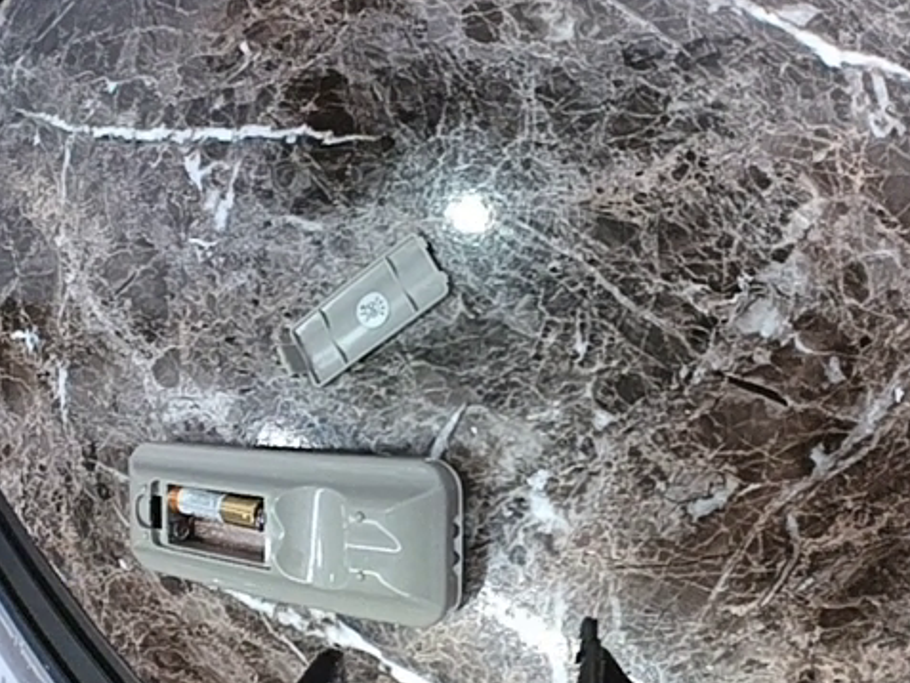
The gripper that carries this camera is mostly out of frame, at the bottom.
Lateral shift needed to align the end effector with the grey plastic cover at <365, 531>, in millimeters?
left 27 millimetres
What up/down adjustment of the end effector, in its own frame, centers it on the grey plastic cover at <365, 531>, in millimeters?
down 35 millimetres
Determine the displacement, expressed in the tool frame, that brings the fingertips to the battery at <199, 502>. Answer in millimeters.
left 87 millimetres, then down 46 millimetres, then forward 97 millimetres
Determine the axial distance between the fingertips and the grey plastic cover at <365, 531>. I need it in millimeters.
around 74 millimetres
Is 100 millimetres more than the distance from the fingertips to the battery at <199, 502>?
no
